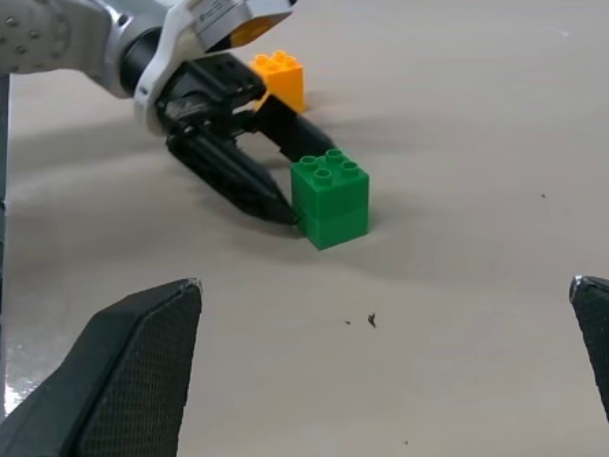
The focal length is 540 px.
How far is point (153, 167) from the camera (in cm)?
35.0
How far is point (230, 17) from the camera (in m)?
0.27
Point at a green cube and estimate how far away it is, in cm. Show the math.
Position in the image: (329, 184)
Edges: (321, 156), (343, 241)
Size in pixels = √((343 - 321)² + (241 - 156)²) = 88 px
True size ≈ 4.6 cm
Distance from the camera = focal length × true size / size in pixels = 540 × 4.6 / 88 = 28.2 cm
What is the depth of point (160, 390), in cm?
7.9
